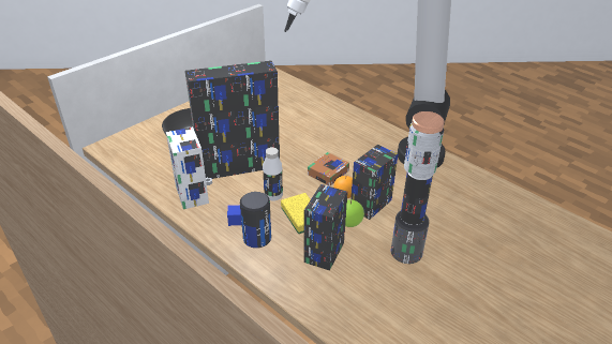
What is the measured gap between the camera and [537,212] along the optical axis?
136.5cm

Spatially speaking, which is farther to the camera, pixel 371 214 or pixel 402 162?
pixel 402 162

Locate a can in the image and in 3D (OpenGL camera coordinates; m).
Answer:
(255, 219), at (-0.110, -0.103, -1.204)

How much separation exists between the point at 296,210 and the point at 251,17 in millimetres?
832

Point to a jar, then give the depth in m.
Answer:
(423, 144), 1.026 m

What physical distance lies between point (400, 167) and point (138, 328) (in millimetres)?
826

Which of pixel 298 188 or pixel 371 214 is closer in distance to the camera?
pixel 371 214

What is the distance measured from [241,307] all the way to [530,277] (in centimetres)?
83.0

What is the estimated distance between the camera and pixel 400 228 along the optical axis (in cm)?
117.4

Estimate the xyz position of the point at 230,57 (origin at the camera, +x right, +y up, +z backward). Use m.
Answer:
(-0.255, 0.390, -1.877)

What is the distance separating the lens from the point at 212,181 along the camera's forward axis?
1455mm

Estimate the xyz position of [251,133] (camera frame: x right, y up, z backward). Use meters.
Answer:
(-0.140, 0.099, -1.410)

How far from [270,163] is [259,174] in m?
0.158

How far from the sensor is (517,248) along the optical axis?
49.90 inches

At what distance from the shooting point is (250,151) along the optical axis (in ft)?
4.737

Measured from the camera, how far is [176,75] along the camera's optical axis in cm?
174.4

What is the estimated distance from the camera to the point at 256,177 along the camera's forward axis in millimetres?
1470

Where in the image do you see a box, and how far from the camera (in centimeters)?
(235, 116), 136.6 centimeters

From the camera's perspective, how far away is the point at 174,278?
709 millimetres

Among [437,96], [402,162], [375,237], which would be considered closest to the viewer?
[375,237]
